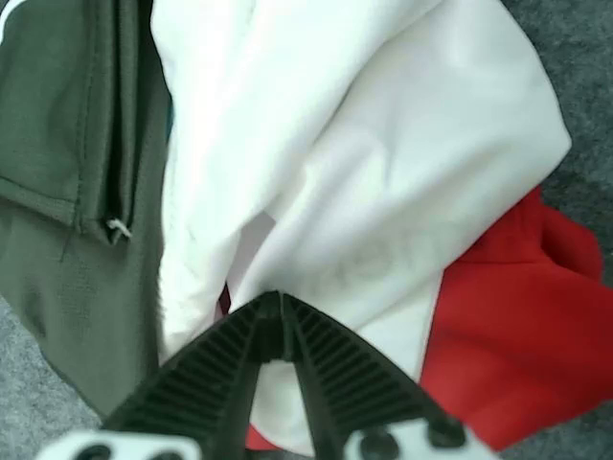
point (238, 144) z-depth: 11.2 centimetres.
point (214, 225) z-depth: 11.5 centimetres.
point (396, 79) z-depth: 12.2 centimetres.
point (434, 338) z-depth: 14.6 centimetres.
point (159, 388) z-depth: 9.1 centimetres.
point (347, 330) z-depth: 10.9 centimetres.
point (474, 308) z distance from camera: 14.3 centimetres.
